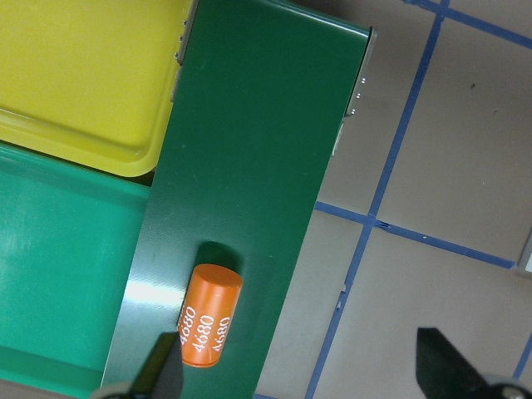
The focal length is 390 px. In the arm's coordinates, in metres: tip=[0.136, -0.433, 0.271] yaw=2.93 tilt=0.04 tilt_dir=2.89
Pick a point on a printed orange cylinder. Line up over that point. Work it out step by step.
Printed orange cylinder: pixel (211, 298)
Where the gripper would land: (272, 236)
Gap right in the image ≈ -0.055 m
Gap up in the image ≈ -0.047 m
Image right, in the arm's axes = (cos(yaw), sin(yaw)) = (cos(2.93), sin(2.93)) = (-0.978, 0.210)
Image up, in the arm's axes = (-sin(yaw), cos(yaw)) = (-0.210, -0.978)
Move = gap right * image right + gap up * image up = -0.055 * (-0.978, 0.210) + (-0.047) * (-0.210, -0.978) = (0.064, 0.034) m
Goal = tip + move = (0.136, -0.433) + (0.064, 0.034) = (0.200, -0.399) m
Distance to move = sqrt(0.064^2 + 0.034^2) = 0.072 m
Lined up to begin with (within 0.02 m)? 0.072 >= 0.02, so no
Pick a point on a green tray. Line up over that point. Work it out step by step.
Green tray: pixel (71, 219)
Where the gripper would land: (272, 236)
Gap right in the image ≈ -0.216 m
Gap up in the image ≈ 0.011 m
Image right, in the arm's axes = (cos(yaw), sin(yaw)) = (cos(2.93), sin(2.93)) = (-0.978, 0.210)
Image up, in the arm's axes = (-sin(yaw), cos(yaw)) = (-0.210, -0.978)
Move = gap right * image right + gap up * image up = -0.216 * (-0.978, 0.210) + 0.011 * (-0.210, -0.978) = (0.209, -0.056) m
Goal = tip + move = (0.136, -0.433) + (0.209, -0.056) = (0.345, -0.489) m
Distance to move = sqrt(0.209^2 + (-0.056)^2) = 0.216 m
Lined up to begin with (within 0.02 m)? 0.216 >= 0.02, so no
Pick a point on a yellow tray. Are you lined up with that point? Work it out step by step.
Yellow tray: pixel (89, 66)
Where the gripper would land: (272, 236)
Gap right in the image ≈ -0.183 m
Gap up in the image ≈ 0.170 m
Image right, in the arm's axes = (cos(yaw), sin(yaw)) = (cos(2.93), sin(2.93)) = (-0.978, 0.210)
Image up, in the arm's axes = (-sin(yaw), cos(yaw)) = (-0.210, -0.978)
Move = gap right * image right + gap up * image up = -0.183 * (-0.978, 0.210) + 0.170 * (-0.210, -0.978) = (0.143, -0.205) m
Goal = tip + move = (0.136, -0.433) + (0.143, -0.205) = (0.279, -0.638) m
Distance to move = sqrt(0.143^2 + (-0.205)^2) = 0.250 m
Lined up (within 0.02 m)? 0.250 >= 0.02, so no
